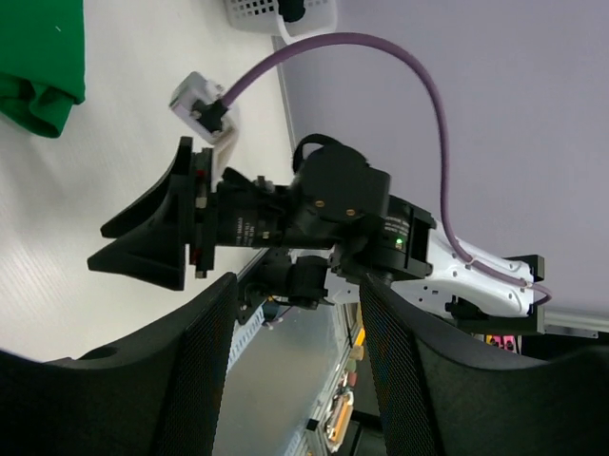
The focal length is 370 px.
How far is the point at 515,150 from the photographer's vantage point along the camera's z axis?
2.334ft

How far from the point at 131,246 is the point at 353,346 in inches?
41.40

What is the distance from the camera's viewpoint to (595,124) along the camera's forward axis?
2.106ft

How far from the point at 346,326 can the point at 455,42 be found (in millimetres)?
836

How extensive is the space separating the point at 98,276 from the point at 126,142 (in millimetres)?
155

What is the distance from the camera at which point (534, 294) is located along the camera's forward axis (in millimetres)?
439

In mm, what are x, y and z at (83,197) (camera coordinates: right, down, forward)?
(-229, -34, 382)

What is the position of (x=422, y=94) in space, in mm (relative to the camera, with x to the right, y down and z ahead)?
(229, -267, 730)

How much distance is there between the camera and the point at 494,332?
0.44 meters

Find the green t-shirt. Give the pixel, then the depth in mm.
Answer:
[40,59], 314 mm

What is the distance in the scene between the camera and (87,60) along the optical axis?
378 mm

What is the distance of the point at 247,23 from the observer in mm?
562

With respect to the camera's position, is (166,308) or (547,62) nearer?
(166,308)

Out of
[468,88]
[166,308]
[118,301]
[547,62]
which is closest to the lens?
[118,301]

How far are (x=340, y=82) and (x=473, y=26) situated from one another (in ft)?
0.86

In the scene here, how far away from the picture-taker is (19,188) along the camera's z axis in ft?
1.08

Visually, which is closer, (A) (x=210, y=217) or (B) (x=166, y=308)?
(A) (x=210, y=217)

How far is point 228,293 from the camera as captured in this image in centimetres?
12.9
